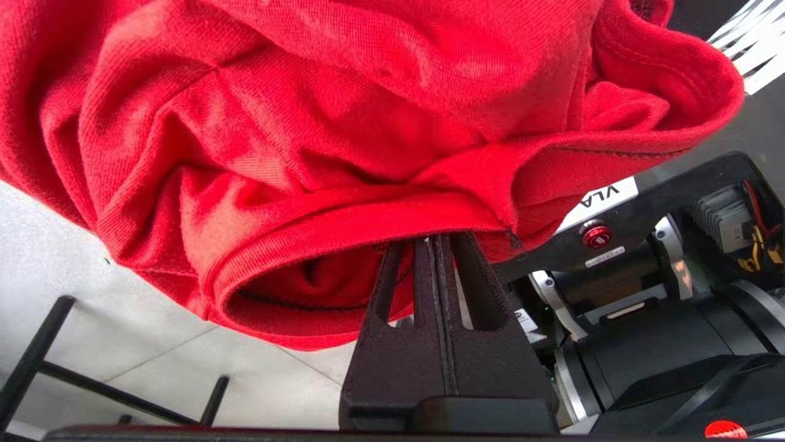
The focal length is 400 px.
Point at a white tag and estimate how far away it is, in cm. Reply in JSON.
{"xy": [617, 250], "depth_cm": 40.1}
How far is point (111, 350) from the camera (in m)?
0.883
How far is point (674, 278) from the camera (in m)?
0.478
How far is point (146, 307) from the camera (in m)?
0.788
